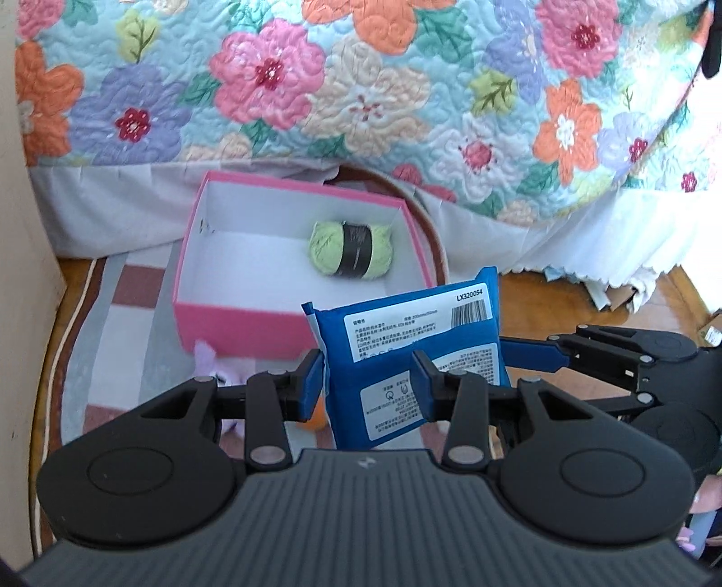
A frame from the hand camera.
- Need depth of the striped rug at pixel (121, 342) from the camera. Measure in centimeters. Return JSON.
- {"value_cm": 31.7}
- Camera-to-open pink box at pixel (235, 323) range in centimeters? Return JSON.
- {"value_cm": 30.4}
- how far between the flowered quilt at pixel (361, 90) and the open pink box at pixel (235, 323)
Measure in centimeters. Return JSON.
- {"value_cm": 29.3}
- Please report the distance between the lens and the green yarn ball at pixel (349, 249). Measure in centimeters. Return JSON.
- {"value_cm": 44.8}
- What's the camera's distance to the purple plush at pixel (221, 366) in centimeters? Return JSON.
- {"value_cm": 31.9}
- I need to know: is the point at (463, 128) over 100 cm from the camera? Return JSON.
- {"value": false}
